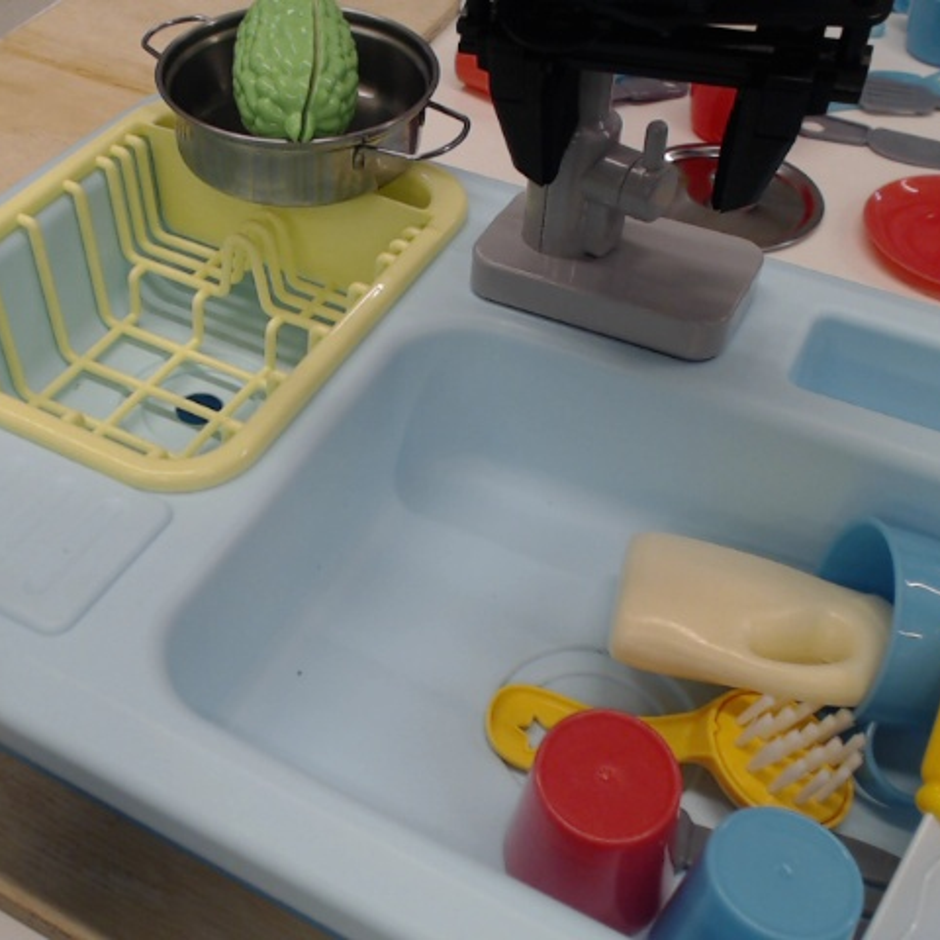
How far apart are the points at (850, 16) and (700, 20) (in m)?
0.03
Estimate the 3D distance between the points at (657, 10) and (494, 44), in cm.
4.2
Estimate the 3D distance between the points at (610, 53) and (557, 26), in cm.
1.5
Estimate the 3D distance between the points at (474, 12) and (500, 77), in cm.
1.8
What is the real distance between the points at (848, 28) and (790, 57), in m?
0.01
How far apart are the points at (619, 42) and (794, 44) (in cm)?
4.1
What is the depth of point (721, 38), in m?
0.29
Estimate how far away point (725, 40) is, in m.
0.29
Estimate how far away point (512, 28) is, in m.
0.30
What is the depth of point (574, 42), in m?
0.30
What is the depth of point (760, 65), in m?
0.28
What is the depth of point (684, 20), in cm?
27.3
